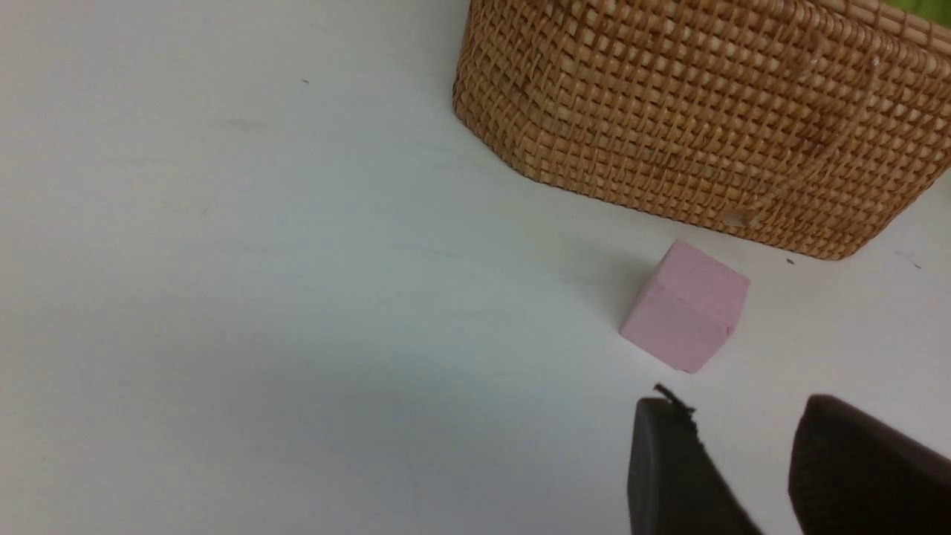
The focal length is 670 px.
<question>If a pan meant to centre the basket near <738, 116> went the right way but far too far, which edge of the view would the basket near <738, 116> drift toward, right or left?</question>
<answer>left</answer>
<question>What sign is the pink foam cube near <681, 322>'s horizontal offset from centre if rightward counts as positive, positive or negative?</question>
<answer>positive</answer>
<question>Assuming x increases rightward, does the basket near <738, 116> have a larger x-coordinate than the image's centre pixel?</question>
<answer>yes</answer>
